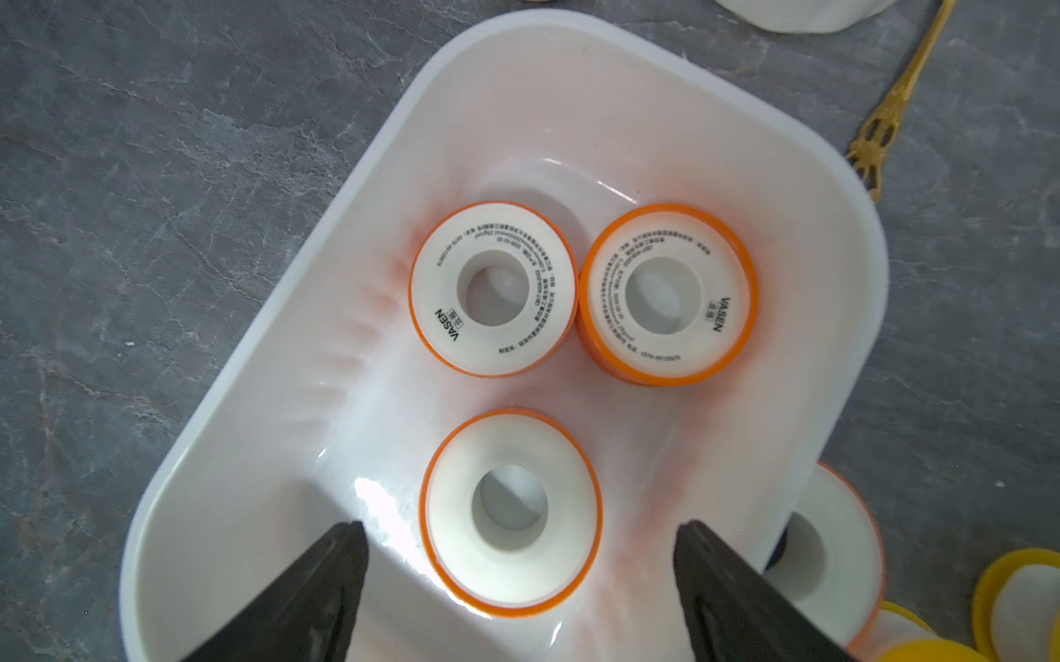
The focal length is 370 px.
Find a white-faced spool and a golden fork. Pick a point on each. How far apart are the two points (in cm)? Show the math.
White-faced spool: at (668, 286), depth ≈ 16.3 cm
Golden fork: at (867, 155), depth ≈ 17.7 cm
Offset in the image plane ≈ 11.8 cm
Depth offset = 17.7 - 16.3 = 1.4 cm
Straight-line distance = sqrt(offset in the image plane^2 + depth offset^2) = sqrt(11.8^2 + 1.4^2) = 11.9 cm
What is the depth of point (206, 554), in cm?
13.4
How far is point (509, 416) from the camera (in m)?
0.15
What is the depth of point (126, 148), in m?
0.21
